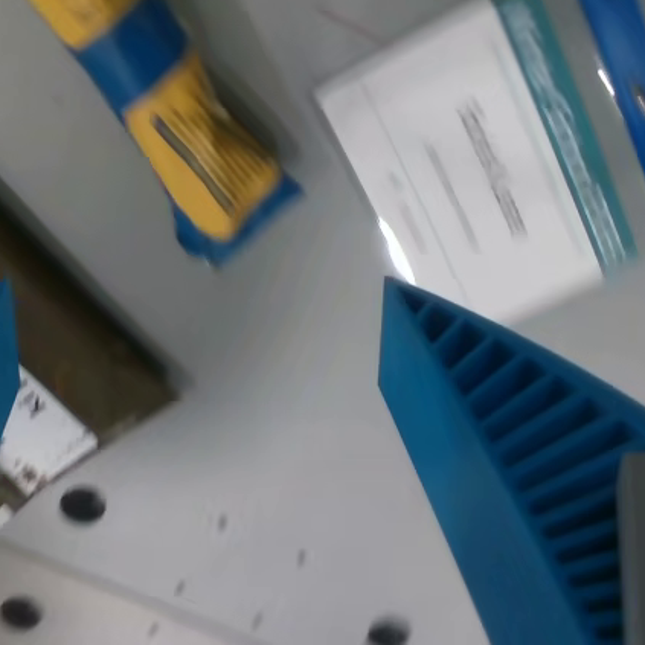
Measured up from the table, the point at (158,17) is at 2.7cm.
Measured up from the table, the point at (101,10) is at 3.3cm.
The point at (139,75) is 3.3cm above the table.
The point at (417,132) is 0.0cm above the table.
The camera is 29.5cm above the table.
